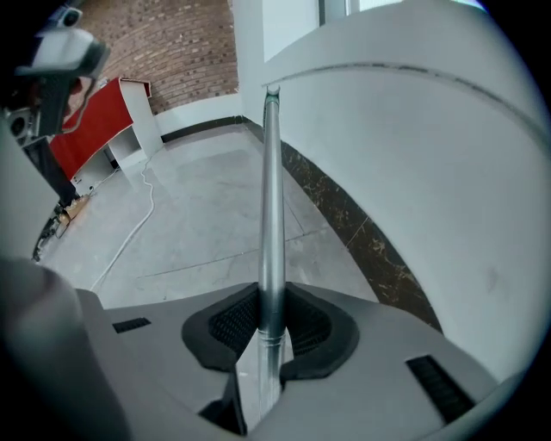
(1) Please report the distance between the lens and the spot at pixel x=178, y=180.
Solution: 48 centimetres.
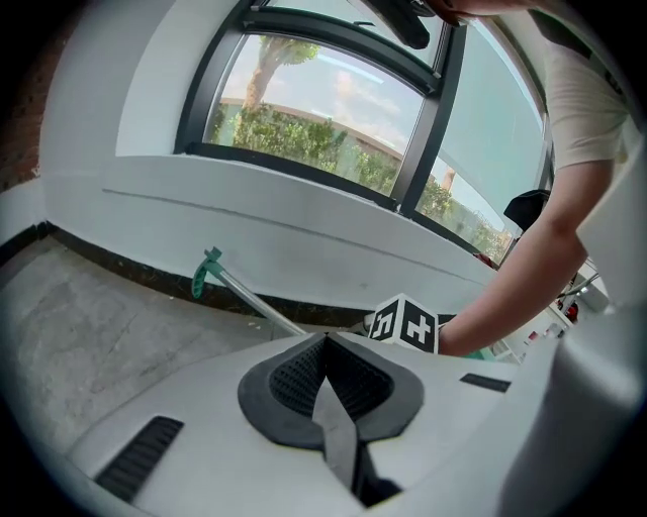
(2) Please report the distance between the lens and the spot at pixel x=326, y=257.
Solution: 37 centimetres.
